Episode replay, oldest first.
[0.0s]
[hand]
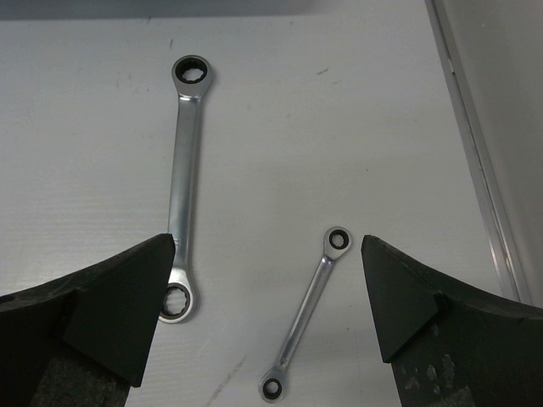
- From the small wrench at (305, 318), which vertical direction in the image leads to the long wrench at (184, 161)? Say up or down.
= up
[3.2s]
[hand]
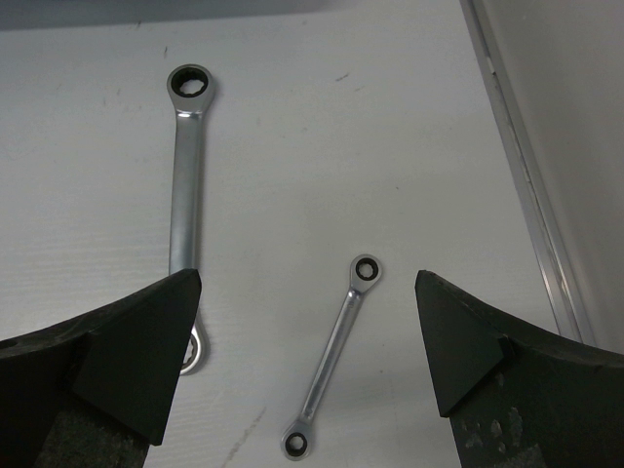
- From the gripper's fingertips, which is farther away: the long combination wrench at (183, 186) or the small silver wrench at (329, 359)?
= long combination wrench
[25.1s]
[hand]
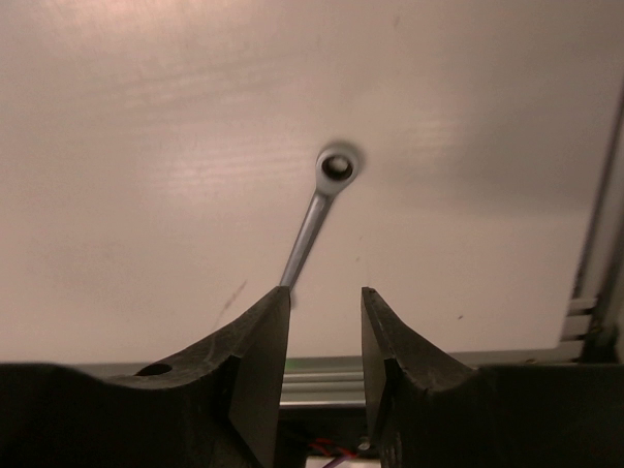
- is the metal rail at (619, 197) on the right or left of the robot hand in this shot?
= right
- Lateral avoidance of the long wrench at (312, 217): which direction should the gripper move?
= right
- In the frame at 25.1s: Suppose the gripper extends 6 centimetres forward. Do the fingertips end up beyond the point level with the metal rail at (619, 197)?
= No
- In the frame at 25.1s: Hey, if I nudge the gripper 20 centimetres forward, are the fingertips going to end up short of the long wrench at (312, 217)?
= No
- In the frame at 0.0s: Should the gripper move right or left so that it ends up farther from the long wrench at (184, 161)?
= right
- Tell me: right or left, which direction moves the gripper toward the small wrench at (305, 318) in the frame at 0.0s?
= right
